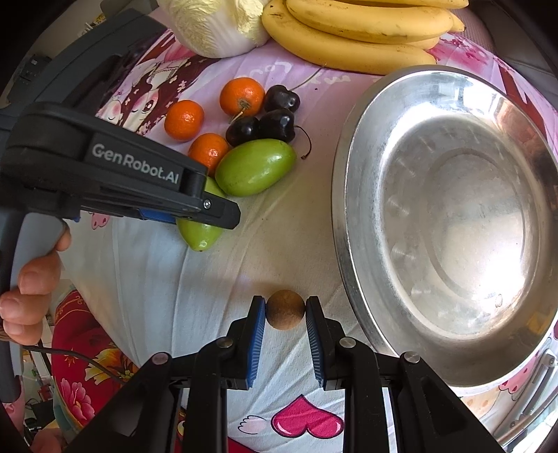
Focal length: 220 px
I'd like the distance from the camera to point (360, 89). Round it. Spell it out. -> Seventeen centimetres.
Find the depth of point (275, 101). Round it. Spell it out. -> Seventeen centimetres.
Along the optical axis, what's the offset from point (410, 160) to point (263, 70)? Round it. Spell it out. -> Five centimetres.
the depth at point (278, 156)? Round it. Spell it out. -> Sixteen centimetres.
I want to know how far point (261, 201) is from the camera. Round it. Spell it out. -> Nineteen centimetres.
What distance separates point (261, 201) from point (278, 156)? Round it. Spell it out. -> Four centimetres.
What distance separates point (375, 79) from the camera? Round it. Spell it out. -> Seventeen centimetres.
